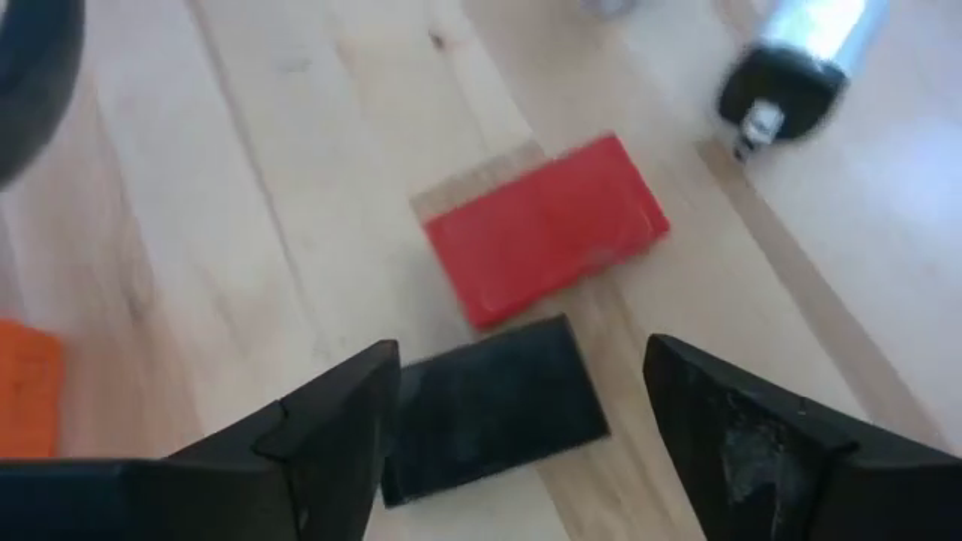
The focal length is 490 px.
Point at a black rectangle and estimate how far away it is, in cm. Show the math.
Pixel: (499, 408)
Edges: (457, 348), (498, 471)
Apparent size = √((498 − 457)² + (471 − 348)²) = 130 px
True size ≈ 3.3 cm
Depth = focal length × true size ÷ apparent size = 490 × 3.3 ÷ 130 = 12.4 cm
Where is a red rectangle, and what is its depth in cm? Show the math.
Pixel: (573, 218)
Edges: (450, 278), (643, 181)
Apparent size = √((643 − 450)² + (278 − 181)²) = 216 px
True size ≈ 6.1 cm
Depth = focal length × true size ÷ apparent size = 490 × 6.1 ÷ 216 = 13.8 cm
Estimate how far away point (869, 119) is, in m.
0.152
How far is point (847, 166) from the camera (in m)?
0.150
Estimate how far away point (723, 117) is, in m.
0.156
